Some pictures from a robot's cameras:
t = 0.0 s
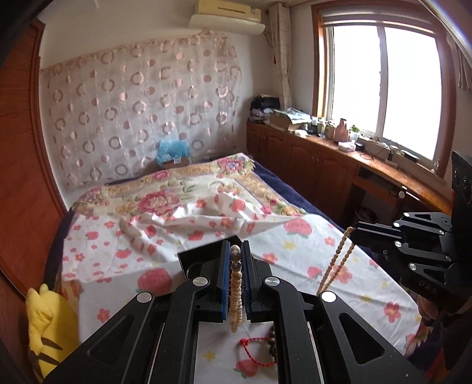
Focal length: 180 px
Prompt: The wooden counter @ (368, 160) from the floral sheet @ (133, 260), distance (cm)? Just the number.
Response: 162.6

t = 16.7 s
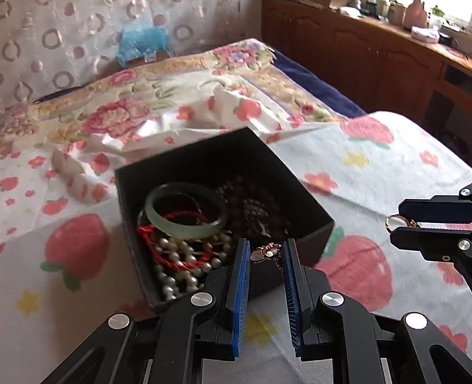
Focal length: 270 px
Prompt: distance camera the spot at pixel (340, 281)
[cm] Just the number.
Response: 19.6

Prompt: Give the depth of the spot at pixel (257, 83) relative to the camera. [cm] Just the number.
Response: 104.0

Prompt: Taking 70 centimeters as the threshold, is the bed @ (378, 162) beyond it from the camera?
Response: No

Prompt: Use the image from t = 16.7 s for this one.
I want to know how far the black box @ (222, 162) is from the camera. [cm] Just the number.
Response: 25.1

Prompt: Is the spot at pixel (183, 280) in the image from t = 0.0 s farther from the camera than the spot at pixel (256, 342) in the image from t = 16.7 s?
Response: Yes

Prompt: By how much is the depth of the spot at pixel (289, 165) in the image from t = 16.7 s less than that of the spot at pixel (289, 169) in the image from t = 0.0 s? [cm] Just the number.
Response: 148.1

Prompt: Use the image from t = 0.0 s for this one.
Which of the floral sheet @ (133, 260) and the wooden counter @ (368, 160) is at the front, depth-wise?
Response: floral sheet

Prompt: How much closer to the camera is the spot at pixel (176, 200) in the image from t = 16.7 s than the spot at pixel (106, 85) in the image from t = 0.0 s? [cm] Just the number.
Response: 93.9

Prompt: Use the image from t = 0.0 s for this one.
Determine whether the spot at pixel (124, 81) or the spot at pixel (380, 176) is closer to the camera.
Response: spot at pixel (380, 176)

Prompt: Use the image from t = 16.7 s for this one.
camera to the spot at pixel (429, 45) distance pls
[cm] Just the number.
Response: 89.1

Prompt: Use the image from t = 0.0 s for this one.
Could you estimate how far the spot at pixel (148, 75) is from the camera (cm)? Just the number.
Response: 137.2

